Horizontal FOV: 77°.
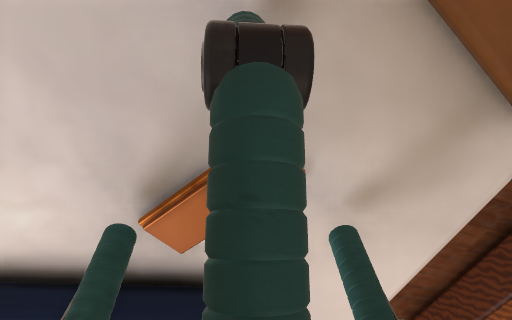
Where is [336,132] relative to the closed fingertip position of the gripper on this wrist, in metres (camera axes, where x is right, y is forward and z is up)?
(0.042, 0.005, 0.021)

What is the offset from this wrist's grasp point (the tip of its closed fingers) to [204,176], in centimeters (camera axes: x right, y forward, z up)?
(-1.5, 1.1, 0.2)

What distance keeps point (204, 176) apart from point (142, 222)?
0.04 metres

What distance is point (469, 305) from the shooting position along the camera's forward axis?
1311 millimetres

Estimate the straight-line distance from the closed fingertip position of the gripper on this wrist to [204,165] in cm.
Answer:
2.0

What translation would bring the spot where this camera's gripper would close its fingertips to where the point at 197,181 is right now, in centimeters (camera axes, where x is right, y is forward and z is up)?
(-1.8, 1.2, 0.0)

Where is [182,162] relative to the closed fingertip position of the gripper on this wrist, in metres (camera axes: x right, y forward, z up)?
(-0.025, 0.010, 0.008)

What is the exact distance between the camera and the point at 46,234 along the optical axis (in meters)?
0.16

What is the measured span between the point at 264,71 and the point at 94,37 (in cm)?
9.1

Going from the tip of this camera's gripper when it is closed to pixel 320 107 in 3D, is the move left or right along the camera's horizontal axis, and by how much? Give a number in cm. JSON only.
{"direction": "right", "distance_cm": 3.3}

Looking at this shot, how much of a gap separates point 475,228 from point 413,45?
148.3 centimetres

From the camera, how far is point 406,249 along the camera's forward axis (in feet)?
0.60

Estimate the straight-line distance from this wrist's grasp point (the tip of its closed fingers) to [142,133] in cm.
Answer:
4.4

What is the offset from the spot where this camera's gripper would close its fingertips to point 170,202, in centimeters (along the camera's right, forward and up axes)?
(-3.2, 1.8, -1.0)

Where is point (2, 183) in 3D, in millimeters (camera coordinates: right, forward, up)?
(-112, 142, -10)

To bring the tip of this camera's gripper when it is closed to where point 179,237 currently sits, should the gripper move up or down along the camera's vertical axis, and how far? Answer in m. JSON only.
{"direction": "down", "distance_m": 0.029}

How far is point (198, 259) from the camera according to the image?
179 millimetres

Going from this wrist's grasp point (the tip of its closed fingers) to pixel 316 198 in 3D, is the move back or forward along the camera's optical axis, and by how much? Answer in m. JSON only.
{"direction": "forward", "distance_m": 0.027}

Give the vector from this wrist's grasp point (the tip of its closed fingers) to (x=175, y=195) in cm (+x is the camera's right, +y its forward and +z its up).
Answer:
(-2.9, 1.7, -0.7)

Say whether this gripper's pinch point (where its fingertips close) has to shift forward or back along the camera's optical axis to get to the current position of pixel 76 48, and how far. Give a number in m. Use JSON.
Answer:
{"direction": "back", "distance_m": 0.020}
